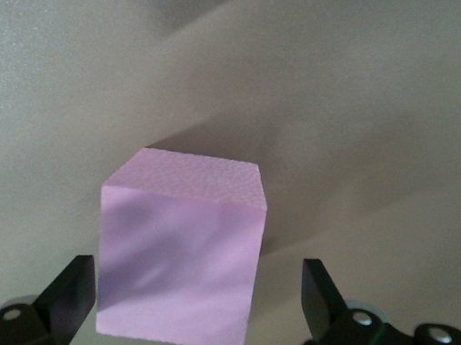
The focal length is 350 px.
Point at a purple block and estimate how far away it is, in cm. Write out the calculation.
Location: (185, 215)
Endpoints: (101, 237), (257, 260)
Apparent span = sqrt((257 - 101)^2 + (260 - 237)^2) = 158 px
Actual span: about 5.6 cm
Depth = focal length * actual span / apparent span = 350 * 5.6 / 158 = 12.4 cm
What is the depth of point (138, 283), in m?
0.13
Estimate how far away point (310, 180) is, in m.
0.19
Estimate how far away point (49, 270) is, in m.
0.20
